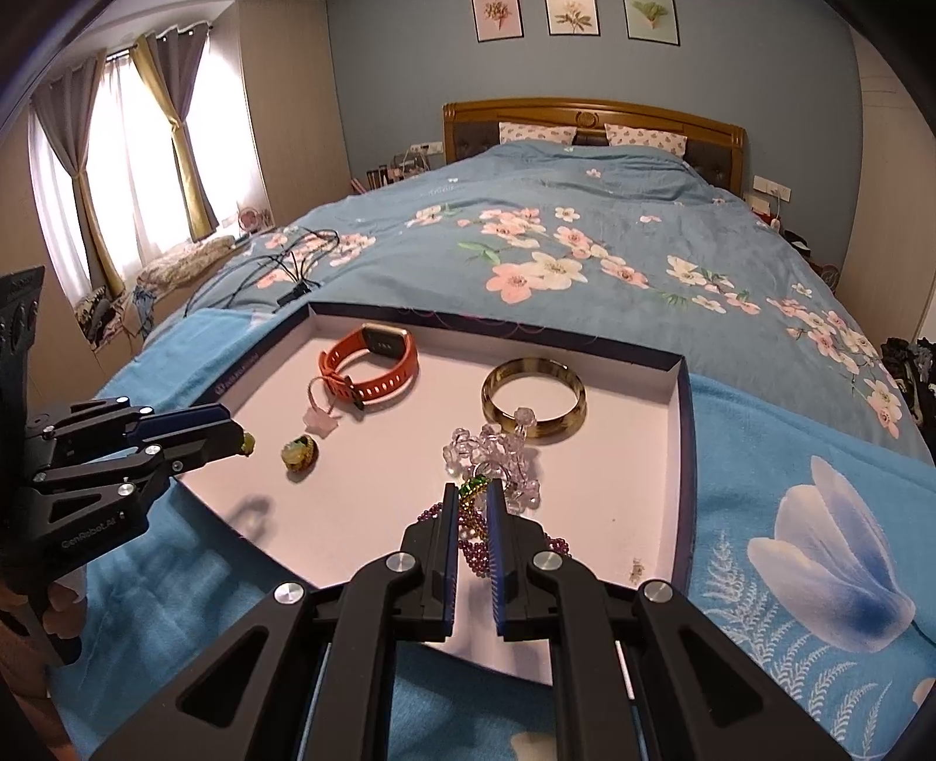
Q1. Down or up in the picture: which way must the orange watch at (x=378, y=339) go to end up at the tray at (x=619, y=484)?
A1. down

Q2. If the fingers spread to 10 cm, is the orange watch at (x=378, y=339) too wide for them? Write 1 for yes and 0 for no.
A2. 0

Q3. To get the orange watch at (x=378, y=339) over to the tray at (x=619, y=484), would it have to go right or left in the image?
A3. right

